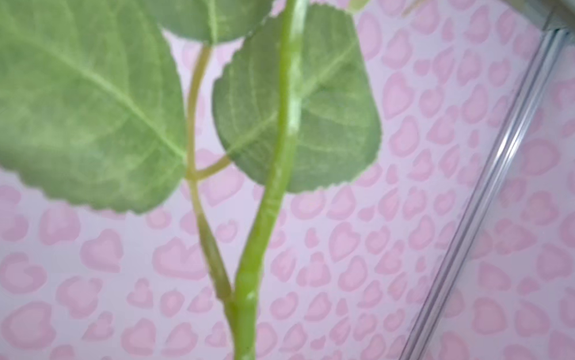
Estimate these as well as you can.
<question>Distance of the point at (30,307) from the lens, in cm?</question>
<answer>48.5 centimetres.</answer>
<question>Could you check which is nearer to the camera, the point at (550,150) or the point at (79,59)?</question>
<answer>The point at (79,59).</answer>
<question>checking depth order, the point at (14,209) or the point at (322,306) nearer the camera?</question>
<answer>The point at (14,209).</answer>
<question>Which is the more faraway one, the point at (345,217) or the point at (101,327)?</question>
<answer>The point at (345,217).</answer>
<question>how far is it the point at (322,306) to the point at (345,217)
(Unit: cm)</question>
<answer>17.5 centimetres.</answer>
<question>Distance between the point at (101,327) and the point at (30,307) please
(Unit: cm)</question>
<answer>10.3 centimetres.</answer>
